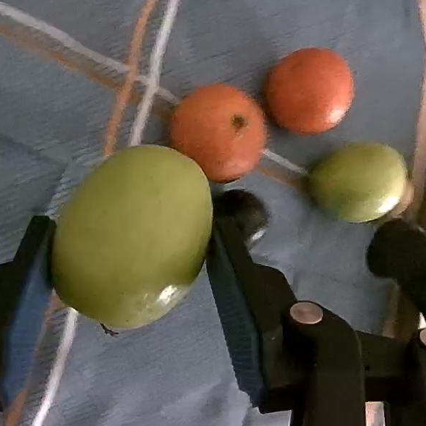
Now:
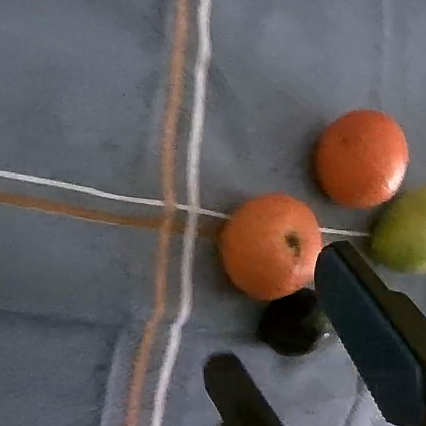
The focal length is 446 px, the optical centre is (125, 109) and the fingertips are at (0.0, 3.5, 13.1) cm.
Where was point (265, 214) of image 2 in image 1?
[216, 94]
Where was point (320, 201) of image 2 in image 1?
[265, 120]
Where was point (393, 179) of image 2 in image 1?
[335, 113]
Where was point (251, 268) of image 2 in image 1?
[197, 137]
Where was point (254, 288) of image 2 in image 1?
[195, 159]
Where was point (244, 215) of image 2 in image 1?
[196, 97]
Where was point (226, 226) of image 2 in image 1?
[177, 109]
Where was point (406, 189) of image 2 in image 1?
[349, 140]
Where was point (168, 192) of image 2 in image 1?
[133, 63]
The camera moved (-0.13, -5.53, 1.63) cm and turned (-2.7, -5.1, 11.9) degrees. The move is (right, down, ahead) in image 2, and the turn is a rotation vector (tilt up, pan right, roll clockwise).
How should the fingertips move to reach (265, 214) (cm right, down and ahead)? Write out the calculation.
Match in image 1: (216, 94)
Lens distortion: significant, but it mostly cancels in the depth
Corrected for the turn = (216, 94) rotated by (2.7, 5.1, -11.9) degrees = (251, 49)
Shift in y = 49 - 214 = -165 px
Pixels from centre = 49 - 109 = -60 px
Depth = (focal length · move down - pixels from centre · move ahead) / shift = (446 · (-5.53) - (-60) · 1.63) / (-165) = (-2466.38 - (-97.8)) / (-165) = -2368.58 / (-165) = 14.4 cm
Right of the camera ≈ 4.8 cm
Down from the camera ≈ 3.6 cm
Offset = (right, down, depth) - fingertips = (4.8, 3.6, 14.4) - (0.0, 3.5, 13.1) = (4.8, 0.1, 1.3) cm
Between the fingers? maybe
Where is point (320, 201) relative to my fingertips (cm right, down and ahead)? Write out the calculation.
Match in image 1: (265, 120)
Lens distortion: significant, but it mostly cancels in the depth
Corrected for the turn = (265, 120) rotated by (2.7, 5.1, -11.9) degrees = (307, 65)
Shift in y = 65 - 201 = -136 px
Pixels from centre = 65 - 109 = -44 px
Depth = (focal length · move down - pixels from centre · move ahead) / shift = (446 · (-5.53) - (-44) · 1.63) / (-136) = (-2466.38 - (-71.72)) / (-136) = -2394.66 / (-136) = 17.6 cm
Right of the camera ≈ 8.4 cm
Down from the camera ≈ 3.9 cm
Offset = (right, down, depth) - fingertips = (8.4, 3.9, 17.6) - (0.0, 3.5, 13.1) = (8.4, 0.4, 4.5) cm
Between the fingers? no
